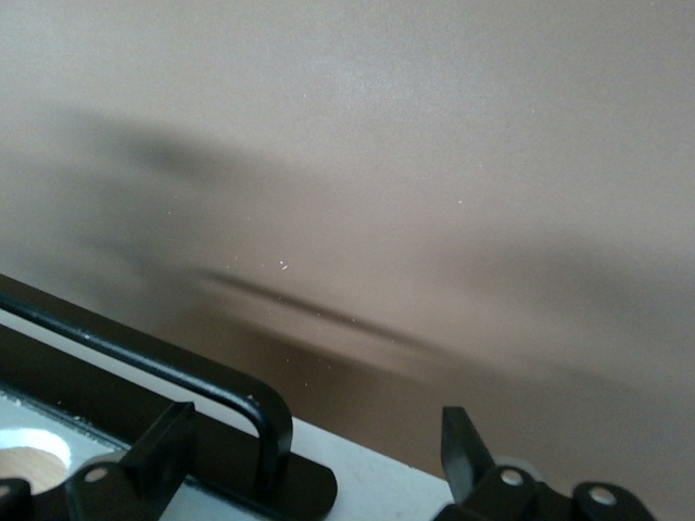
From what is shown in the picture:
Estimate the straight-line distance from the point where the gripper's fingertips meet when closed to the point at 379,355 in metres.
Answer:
0.12

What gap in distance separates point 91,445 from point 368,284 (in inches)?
6.77

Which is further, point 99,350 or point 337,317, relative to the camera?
point 337,317

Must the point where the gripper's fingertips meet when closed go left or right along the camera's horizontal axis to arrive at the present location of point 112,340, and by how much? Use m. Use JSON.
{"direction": "left", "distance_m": 0.071}

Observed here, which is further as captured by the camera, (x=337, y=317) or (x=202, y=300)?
(x=202, y=300)

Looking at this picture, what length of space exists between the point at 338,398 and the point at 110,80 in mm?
283

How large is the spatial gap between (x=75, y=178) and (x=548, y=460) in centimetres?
40.0

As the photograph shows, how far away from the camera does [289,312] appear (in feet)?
0.98

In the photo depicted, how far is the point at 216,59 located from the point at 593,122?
23.0 cm

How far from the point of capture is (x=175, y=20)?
0.28 metres

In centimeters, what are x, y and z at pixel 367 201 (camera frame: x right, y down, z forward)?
(1.1, -3.8, 26.5)

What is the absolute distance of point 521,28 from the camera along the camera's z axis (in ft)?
0.72

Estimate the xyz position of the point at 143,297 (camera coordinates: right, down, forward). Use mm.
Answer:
(-165, 29, 335)

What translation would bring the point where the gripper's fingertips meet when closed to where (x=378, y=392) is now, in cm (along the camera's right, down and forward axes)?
(3.0, 3.0, 12.7)

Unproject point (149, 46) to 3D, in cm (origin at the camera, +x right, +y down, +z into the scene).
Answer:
(-13.8, -14.9, 28.6)

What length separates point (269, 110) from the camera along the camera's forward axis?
0.27 metres

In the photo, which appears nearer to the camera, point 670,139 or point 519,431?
point 670,139

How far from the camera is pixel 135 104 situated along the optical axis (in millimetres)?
299

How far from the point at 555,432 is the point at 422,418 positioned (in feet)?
0.27

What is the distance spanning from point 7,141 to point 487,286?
0.39m

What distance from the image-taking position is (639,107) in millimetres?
213

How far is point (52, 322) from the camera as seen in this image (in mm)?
149

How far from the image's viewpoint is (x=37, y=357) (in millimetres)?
164

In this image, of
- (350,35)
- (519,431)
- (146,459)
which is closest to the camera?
(146,459)

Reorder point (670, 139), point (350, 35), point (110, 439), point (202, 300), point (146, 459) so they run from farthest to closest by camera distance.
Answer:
point (202, 300) > point (350, 35) > point (670, 139) > point (110, 439) > point (146, 459)

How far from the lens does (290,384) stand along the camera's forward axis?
12.24 inches

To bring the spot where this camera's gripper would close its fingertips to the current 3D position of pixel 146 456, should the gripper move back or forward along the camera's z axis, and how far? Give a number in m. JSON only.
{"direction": "back", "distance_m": 0.048}
